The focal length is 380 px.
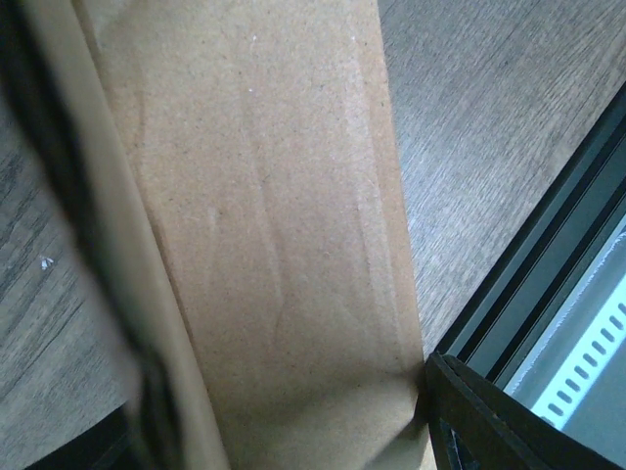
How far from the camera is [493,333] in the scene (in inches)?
9.68

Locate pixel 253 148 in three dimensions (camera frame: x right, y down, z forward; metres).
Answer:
(-0.011, -0.015, 0.066)

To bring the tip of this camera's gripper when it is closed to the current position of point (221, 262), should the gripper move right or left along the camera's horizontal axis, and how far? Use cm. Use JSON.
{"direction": "left", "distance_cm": 1.8}

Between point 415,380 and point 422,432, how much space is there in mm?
15

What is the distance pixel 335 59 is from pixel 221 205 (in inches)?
1.29

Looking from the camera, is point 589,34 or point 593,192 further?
point 593,192

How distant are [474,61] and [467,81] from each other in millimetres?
12

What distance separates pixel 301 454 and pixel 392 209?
5.6 centimetres

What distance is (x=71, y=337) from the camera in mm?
175

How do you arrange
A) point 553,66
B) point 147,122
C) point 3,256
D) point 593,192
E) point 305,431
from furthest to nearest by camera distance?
point 593,192, point 553,66, point 3,256, point 305,431, point 147,122

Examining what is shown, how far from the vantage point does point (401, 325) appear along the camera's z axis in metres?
0.08

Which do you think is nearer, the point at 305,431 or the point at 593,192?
the point at 305,431

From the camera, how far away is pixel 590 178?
246 millimetres

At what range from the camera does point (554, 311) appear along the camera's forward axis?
0.26 m

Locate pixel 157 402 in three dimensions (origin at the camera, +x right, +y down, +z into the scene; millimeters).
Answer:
(-28, 29, 68)

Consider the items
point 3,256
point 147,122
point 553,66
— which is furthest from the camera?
point 553,66

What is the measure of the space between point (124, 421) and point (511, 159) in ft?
0.77

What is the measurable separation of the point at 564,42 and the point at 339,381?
0.815ft

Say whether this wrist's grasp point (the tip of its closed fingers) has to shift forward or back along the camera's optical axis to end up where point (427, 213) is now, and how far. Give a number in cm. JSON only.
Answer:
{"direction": "forward", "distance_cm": 12.2}

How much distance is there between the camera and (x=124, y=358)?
0.18 m

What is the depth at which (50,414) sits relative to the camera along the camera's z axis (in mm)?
179

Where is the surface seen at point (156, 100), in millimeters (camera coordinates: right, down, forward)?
(-25, -22, 60)

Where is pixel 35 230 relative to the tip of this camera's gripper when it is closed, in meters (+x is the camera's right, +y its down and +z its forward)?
(-0.122, -0.038, 0.069)

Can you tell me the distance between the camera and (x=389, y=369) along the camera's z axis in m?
0.08

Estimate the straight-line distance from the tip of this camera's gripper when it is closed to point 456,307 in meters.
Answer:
0.17

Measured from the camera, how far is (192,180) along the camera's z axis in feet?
0.21

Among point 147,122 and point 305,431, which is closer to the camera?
point 147,122
